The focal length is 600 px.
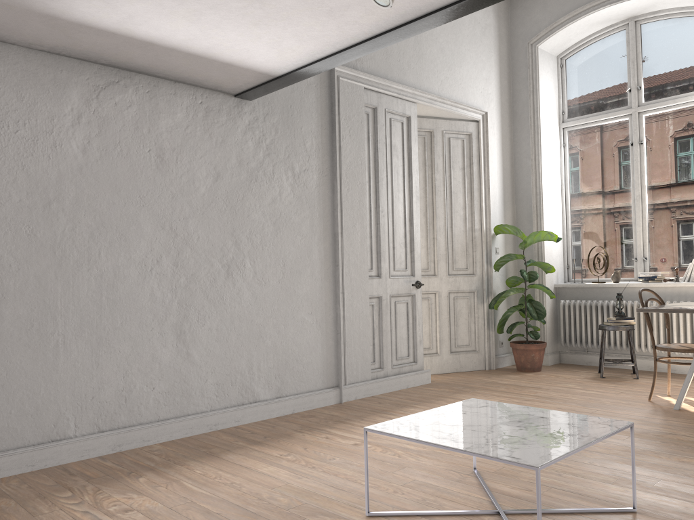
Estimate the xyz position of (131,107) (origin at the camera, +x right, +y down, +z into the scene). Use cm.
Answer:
(-142, -104, 396)

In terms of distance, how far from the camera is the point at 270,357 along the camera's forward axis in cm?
467

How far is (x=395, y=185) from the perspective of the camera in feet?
19.1

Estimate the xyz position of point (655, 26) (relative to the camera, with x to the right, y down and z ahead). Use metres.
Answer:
(3.39, -2.62, 6.61)

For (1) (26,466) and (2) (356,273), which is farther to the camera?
(2) (356,273)

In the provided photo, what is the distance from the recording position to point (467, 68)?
21.9 ft

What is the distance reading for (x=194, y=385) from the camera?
166 inches

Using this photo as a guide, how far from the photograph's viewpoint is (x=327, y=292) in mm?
5109

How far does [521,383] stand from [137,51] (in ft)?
14.6

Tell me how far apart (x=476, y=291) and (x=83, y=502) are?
4758 mm

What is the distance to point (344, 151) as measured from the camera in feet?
17.4

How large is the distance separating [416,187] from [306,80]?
1.62 meters

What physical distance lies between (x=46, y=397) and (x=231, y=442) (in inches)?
45.8

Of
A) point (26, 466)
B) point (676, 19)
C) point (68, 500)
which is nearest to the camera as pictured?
point (68, 500)

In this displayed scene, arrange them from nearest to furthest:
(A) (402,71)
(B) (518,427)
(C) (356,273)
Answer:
1. (B) (518,427)
2. (C) (356,273)
3. (A) (402,71)

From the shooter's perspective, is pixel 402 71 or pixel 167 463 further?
pixel 402 71

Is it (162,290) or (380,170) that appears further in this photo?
(380,170)

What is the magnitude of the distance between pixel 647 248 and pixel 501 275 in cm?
159

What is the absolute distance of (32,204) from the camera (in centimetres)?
352

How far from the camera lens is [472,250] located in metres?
6.75

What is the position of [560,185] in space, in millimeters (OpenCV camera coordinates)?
(2610, -977, 7336)

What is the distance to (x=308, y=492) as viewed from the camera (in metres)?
2.99

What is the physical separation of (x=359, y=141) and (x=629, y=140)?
337cm
